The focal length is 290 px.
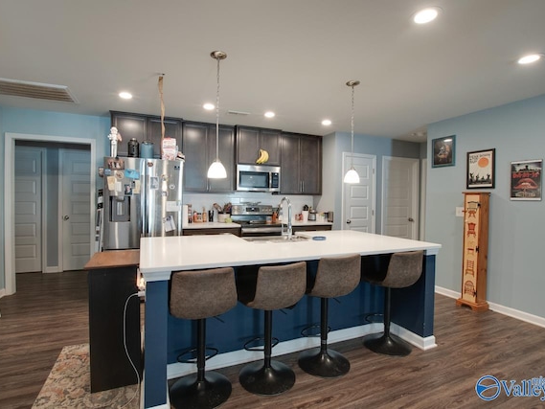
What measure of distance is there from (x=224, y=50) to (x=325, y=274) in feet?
6.13

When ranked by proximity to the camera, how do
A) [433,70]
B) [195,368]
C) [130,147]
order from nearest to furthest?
1. [195,368]
2. [433,70]
3. [130,147]

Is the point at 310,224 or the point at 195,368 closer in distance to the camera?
the point at 195,368

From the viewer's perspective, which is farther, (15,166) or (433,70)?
(15,166)

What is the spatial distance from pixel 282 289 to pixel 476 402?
1479 mm

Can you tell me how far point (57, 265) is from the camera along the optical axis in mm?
4896

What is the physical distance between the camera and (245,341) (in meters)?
2.33

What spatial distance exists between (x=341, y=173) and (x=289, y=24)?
331 cm

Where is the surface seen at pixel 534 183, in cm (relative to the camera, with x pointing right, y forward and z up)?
(286, 326, 23)

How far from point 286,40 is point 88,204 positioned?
4.64 m

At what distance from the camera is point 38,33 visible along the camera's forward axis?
1989 millimetres

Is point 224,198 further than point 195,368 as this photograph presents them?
Yes

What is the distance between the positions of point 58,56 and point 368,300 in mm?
3499

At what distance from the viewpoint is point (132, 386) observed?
1987mm

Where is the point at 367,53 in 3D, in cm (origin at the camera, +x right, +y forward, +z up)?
(74, 230, 119)

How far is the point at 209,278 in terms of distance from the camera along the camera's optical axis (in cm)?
170

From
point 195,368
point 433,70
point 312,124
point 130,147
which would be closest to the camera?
point 195,368

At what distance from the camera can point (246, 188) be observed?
462 centimetres

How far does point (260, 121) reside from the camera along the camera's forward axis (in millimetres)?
4289

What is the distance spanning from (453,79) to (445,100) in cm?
63

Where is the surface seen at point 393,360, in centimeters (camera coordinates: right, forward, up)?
(99, 242, -129)

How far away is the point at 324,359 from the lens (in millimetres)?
2293

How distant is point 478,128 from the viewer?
3778 millimetres
